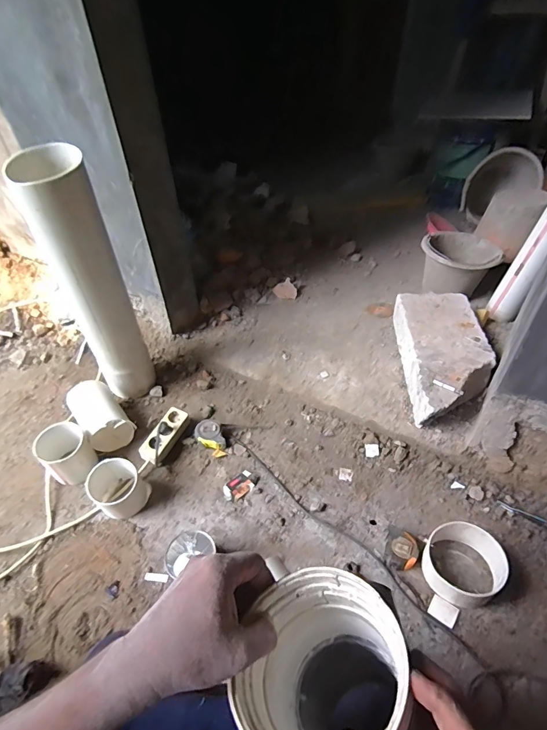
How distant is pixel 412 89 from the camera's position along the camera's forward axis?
211.5 cm

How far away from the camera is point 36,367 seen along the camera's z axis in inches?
53.02

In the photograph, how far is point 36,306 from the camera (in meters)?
1.51

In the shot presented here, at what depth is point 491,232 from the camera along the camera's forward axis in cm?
150.6

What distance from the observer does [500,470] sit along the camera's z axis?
0.93 metres

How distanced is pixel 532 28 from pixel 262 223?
1372mm

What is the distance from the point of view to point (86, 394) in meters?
1.13

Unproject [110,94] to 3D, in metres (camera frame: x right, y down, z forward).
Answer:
(-0.348, -0.573, 0.895)

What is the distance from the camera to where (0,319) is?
1502 mm

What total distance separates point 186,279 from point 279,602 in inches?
42.61

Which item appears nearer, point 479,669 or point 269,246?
point 479,669

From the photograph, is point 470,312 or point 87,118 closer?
point 87,118

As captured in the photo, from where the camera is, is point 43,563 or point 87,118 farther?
point 87,118

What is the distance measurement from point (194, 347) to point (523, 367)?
0.91 metres

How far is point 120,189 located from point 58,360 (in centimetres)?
64.7

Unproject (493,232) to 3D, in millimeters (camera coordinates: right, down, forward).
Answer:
(785, -471, 1500)

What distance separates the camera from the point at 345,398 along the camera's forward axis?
1099 mm

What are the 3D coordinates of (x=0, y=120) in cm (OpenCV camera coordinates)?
(-72.5, -64.5, 110.3)

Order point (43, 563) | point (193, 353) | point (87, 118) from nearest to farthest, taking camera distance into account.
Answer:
point (43, 563), point (87, 118), point (193, 353)

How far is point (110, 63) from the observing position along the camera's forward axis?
2.861 feet

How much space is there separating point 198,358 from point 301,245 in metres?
0.71

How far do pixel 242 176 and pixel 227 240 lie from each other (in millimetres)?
994

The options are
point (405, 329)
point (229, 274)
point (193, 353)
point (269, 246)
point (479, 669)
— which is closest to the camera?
point (479, 669)
